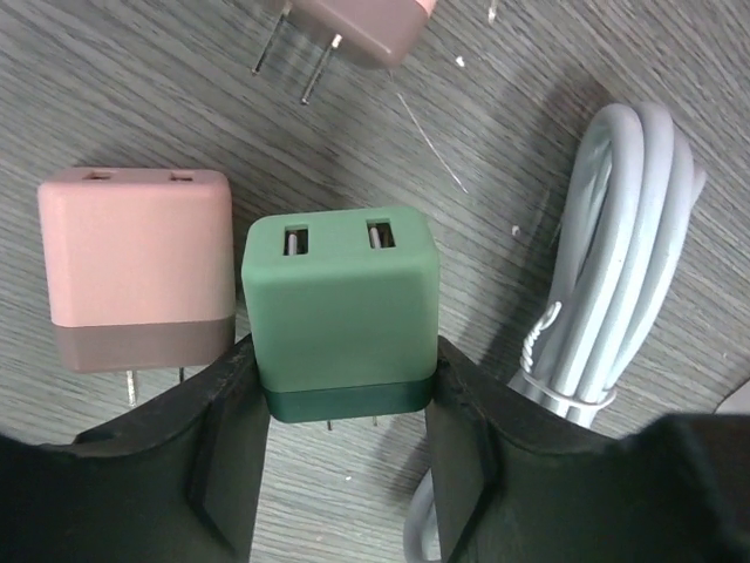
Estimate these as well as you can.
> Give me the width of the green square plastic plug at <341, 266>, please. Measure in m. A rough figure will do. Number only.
0.04
